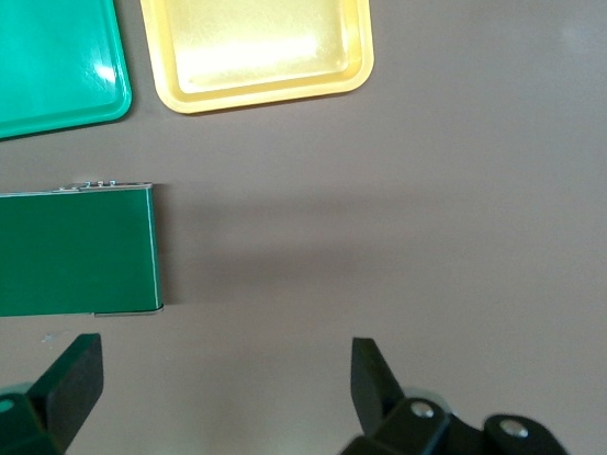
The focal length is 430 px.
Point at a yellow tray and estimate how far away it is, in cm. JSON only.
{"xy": [257, 13], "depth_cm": 51.7}
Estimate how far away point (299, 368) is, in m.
0.60
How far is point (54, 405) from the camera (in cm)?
11.5
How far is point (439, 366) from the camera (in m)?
0.60
